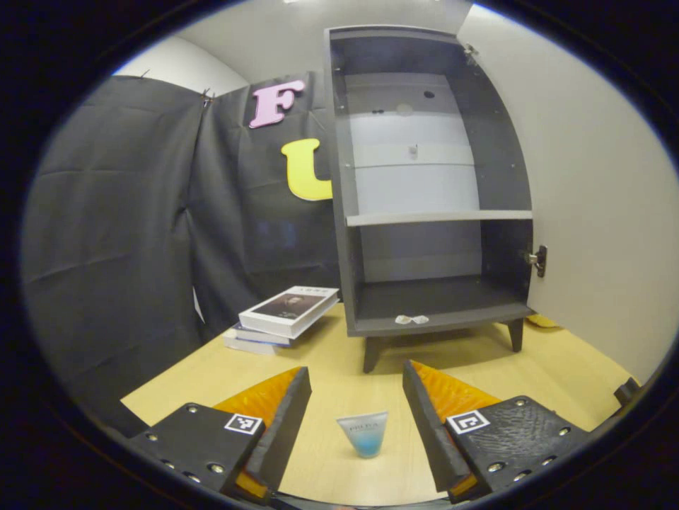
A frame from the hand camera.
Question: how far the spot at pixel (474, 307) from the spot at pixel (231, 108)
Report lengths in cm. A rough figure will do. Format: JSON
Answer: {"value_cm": 39}

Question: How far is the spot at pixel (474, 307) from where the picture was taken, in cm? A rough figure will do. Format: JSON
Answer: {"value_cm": 11}

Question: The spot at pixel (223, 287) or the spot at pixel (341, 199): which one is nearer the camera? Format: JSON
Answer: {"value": "spot at pixel (341, 199)"}

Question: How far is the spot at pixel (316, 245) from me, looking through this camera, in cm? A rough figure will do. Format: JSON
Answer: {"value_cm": 24}

